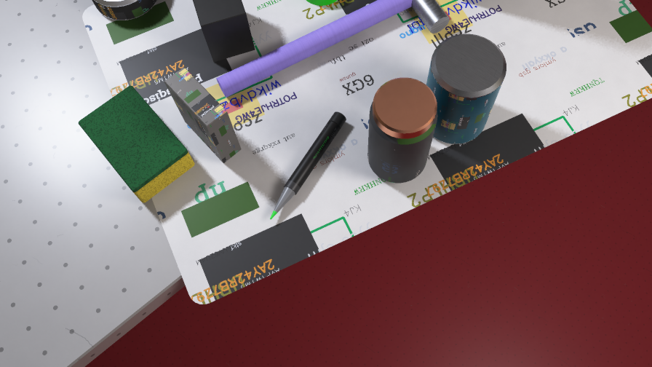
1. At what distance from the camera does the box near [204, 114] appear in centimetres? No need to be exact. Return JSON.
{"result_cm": 63}
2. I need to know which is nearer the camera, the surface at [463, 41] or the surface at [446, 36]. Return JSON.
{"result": "surface at [463, 41]"}
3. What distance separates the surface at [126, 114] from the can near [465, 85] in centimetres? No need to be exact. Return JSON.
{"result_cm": 36}
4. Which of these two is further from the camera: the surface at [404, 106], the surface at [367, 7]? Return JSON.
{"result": "surface at [367, 7]"}
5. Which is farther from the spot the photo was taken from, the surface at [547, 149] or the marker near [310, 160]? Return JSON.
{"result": "surface at [547, 149]"}
